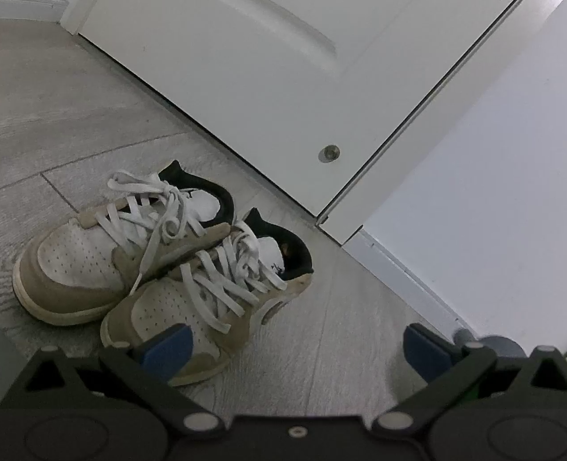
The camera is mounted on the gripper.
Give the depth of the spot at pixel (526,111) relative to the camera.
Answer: 51.8 cm
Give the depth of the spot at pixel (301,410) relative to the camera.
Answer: 31.3 cm
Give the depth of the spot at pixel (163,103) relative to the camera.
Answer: 69.1 cm
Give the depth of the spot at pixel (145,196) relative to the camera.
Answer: 28.7 cm
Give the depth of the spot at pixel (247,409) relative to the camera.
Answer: 27.6 cm
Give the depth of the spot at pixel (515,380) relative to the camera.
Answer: 6.2 cm
